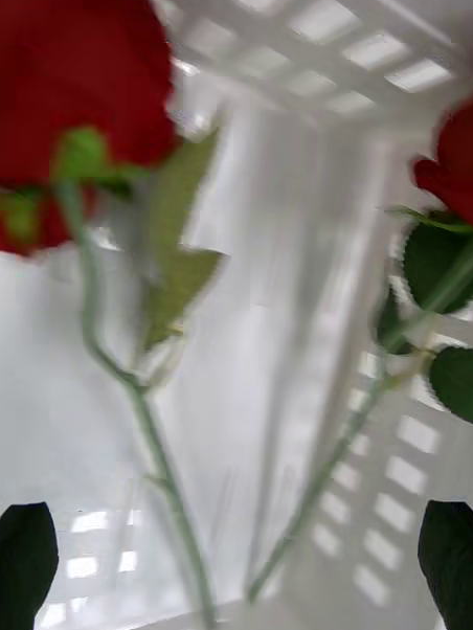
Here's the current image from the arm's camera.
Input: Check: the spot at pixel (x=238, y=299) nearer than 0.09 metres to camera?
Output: No
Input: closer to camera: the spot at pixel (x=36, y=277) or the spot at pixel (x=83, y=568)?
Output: The spot at pixel (x=36, y=277)
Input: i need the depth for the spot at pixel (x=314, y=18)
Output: 0.136 metres
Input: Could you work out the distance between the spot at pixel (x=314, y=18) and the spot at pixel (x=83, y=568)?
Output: 0.279 metres
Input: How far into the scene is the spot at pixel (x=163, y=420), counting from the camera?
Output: 0.225 metres
